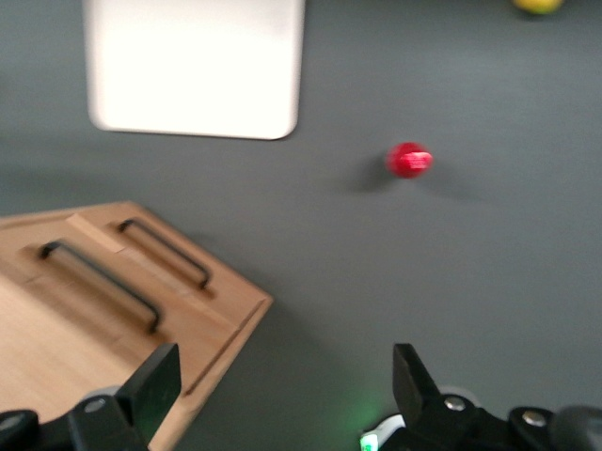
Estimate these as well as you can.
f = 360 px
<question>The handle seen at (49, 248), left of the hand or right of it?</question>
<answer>left</answer>
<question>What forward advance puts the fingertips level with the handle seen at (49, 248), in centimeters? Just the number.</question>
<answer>29.4</answer>
